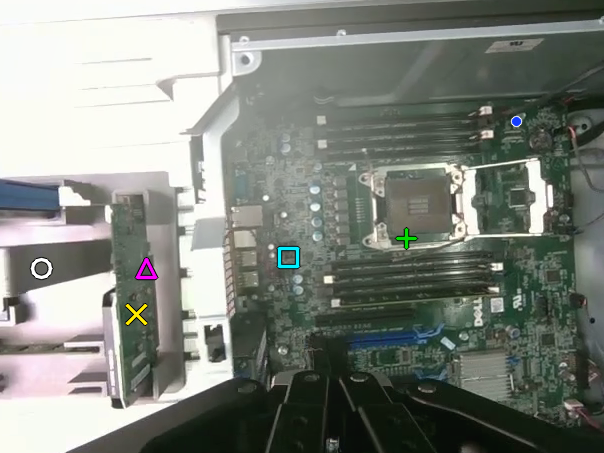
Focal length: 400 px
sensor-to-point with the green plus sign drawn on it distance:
14 inches
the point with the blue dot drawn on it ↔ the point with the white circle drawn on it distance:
16 inches
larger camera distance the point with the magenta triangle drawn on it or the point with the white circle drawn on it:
the point with the magenta triangle drawn on it
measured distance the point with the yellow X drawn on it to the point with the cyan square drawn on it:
5 inches
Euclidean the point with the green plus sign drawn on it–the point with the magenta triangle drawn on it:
9 inches
